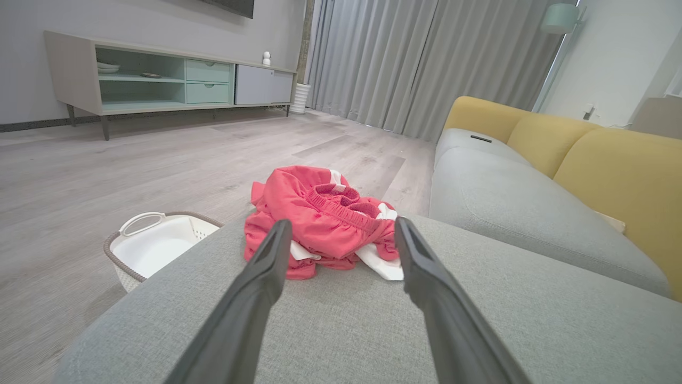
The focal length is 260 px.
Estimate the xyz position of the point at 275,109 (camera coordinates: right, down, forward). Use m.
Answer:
(-0.825, -1.197, 3.286)

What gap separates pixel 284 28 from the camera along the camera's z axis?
9.911ft

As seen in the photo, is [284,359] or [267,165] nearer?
[284,359]

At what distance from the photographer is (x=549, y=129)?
1.722m

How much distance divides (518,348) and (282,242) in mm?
296

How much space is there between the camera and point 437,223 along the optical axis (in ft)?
1.684

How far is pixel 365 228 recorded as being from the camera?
0.299m

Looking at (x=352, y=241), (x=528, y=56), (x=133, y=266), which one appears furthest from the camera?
(x=528, y=56)

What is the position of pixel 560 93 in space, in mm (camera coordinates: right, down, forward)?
(2160, -1084, 2475)

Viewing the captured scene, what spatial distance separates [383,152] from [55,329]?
94.24 inches

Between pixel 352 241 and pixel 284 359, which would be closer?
pixel 284 359

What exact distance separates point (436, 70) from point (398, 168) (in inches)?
80.91

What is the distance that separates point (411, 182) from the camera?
1895 millimetres

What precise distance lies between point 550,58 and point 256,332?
4157 millimetres

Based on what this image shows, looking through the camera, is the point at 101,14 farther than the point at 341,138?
No

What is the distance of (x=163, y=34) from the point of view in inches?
71.04

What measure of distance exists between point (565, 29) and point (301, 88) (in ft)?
9.263

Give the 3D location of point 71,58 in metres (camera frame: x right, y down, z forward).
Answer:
(-1.365, -0.736, 1.232)

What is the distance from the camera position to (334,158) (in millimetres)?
2000

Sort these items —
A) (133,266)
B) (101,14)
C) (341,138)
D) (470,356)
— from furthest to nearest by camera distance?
(341,138)
(101,14)
(133,266)
(470,356)

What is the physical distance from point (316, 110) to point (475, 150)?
9.860ft

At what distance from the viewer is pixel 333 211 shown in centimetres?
30.7

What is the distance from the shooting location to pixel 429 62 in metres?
3.360
